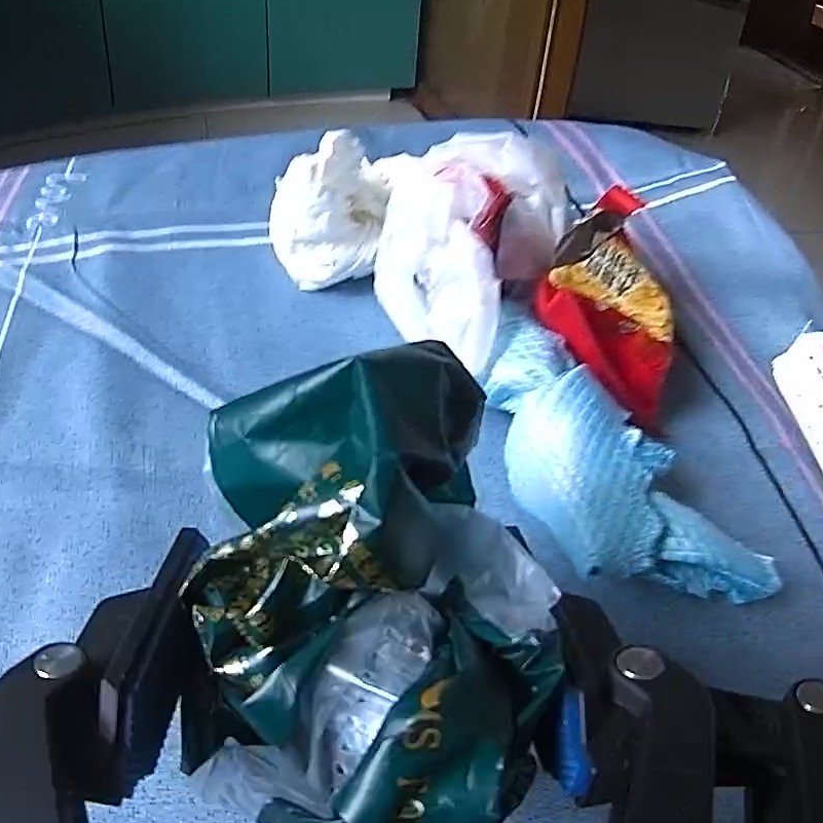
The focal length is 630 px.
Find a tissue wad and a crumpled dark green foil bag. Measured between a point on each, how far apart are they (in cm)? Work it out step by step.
Tissue wad: at (323, 215), depth ≈ 23.0 cm
Crumpled dark green foil bag: at (361, 606), depth ≈ 8.5 cm
Gap across the image ≈ 9.5 cm
Depth gap = 23.0 - 8.5 = 14.5 cm
Straight-line distance = √(gap across the image² + depth gap²) = √(9.5² + 14.5²) = 17.3 cm
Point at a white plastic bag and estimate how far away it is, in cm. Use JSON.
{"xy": [452, 247], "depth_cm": 19.9}
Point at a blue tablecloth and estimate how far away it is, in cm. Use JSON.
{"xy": [44, 381], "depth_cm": 21.9}
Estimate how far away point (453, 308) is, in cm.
19.2
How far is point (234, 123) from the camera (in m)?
1.535
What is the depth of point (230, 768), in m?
0.080
